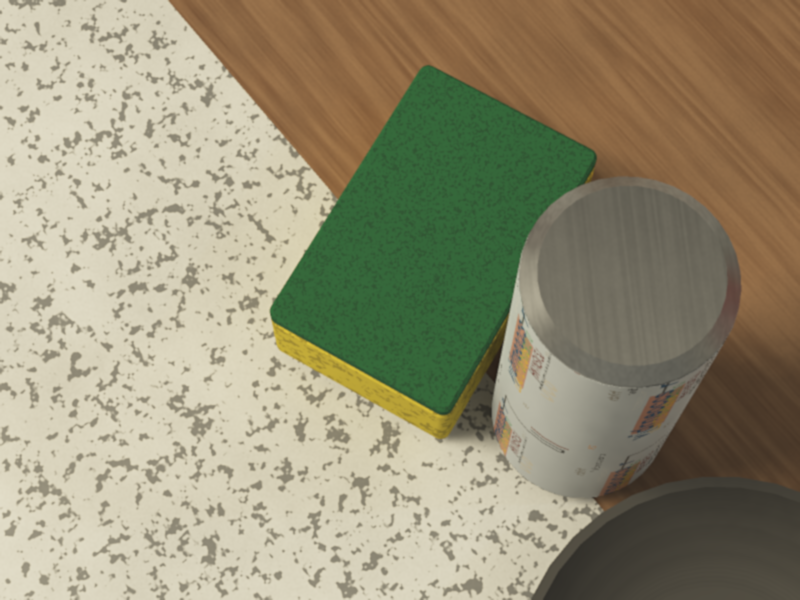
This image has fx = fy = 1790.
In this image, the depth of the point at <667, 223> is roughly 43 centimetres.
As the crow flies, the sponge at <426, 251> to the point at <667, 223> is 12 centimetres.
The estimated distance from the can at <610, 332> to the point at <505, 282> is 11 centimetres.
